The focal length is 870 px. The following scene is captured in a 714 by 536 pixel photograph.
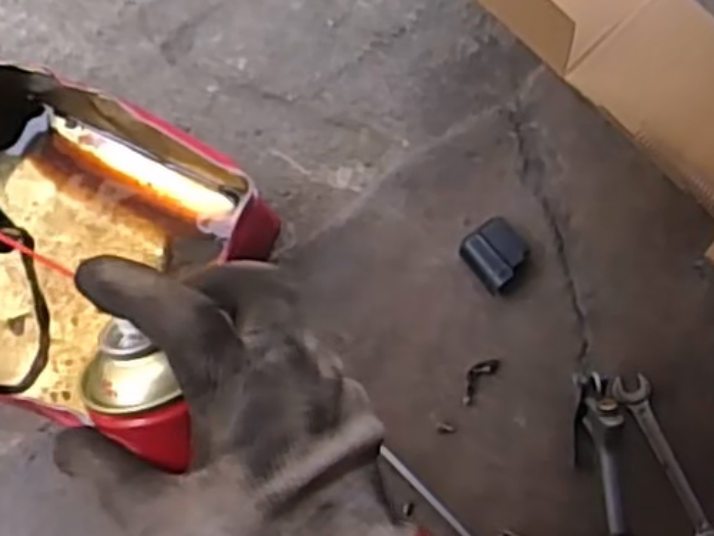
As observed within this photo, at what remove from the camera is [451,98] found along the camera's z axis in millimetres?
717

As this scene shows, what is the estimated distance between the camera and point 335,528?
1.064ft

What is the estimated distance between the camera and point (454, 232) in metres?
0.679

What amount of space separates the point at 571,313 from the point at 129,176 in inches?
14.43

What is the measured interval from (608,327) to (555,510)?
0.147 meters

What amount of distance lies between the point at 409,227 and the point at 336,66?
15.7cm

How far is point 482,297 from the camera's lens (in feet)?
2.171

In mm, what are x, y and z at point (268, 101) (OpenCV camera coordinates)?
(-66, -132, 750)

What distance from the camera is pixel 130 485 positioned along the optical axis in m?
0.325

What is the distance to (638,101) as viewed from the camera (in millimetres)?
691

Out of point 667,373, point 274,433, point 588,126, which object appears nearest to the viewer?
point 274,433

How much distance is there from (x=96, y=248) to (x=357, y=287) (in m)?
0.208

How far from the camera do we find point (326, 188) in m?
0.712

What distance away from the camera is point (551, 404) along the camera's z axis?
63.8cm

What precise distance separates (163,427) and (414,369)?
341mm

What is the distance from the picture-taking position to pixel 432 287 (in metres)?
0.671

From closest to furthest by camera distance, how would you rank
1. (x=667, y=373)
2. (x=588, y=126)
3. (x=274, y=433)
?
(x=274, y=433), (x=667, y=373), (x=588, y=126)

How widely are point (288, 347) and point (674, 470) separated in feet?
1.357

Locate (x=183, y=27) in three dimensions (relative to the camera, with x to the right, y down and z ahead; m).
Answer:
(-0.137, -0.196, 0.789)

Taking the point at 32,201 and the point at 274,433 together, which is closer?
the point at 274,433

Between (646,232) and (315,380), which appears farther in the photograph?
(646,232)

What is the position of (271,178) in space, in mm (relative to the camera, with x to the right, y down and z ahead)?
(-62, -68, 723)
